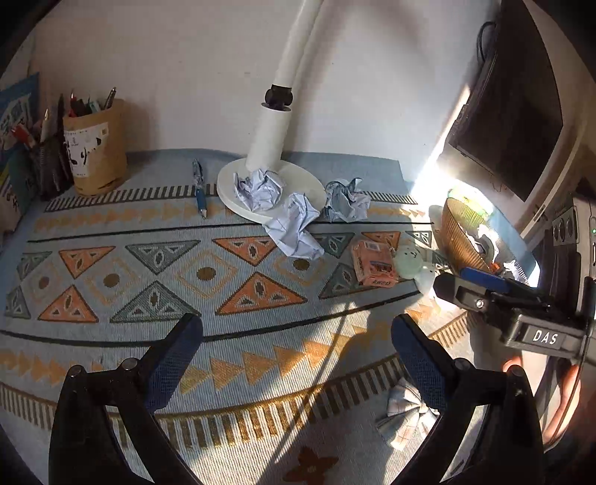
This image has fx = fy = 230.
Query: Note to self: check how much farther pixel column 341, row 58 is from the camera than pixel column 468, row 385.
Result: About 22.1 cm
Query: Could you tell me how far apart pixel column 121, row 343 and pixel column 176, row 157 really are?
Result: About 29.0 cm
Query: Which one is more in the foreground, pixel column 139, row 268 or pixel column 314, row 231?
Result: Pixel column 139, row 268
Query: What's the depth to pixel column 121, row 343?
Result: About 13.5 cm
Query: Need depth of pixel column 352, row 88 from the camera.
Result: About 31.9 cm
